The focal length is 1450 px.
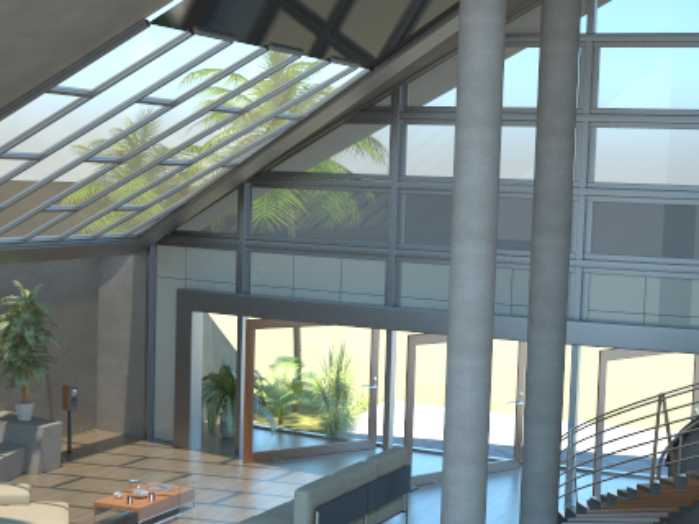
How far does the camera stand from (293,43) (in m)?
15.2

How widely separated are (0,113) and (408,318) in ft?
22.3

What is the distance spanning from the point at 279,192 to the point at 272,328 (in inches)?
73.2

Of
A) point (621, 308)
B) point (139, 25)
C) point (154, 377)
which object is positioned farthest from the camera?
point (154, 377)

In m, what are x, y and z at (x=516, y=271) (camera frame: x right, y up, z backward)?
(2.10, -0.11, -18.22)

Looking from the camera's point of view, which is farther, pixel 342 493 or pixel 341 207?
pixel 341 207

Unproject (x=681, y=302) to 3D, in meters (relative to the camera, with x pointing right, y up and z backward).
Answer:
(4.01, -0.48, -17.41)

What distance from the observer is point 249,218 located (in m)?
20.2

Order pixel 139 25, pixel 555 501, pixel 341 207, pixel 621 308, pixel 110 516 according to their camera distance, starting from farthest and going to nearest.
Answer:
pixel 341 207 → pixel 621 308 → pixel 110 516 → pixel 555 501 → pixel 139 25

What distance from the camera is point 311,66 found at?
1627 centimetres

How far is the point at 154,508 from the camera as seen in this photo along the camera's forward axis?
16.2m

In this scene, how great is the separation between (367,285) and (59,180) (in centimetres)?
467

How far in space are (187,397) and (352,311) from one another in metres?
3.09

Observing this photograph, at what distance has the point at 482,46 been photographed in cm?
1167

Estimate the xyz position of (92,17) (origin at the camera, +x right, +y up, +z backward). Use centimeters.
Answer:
(-214, 204, -1232)

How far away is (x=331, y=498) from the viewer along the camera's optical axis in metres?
14.4

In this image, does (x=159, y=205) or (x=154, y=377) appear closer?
(x=159, y=205)

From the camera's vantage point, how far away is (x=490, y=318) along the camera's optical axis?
1187 cm

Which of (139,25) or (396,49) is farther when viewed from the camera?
(396,49)

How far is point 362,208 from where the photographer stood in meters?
19.2

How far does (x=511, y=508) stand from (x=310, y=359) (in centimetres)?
415

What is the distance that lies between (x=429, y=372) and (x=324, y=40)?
505 cm

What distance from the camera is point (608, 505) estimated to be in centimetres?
1330
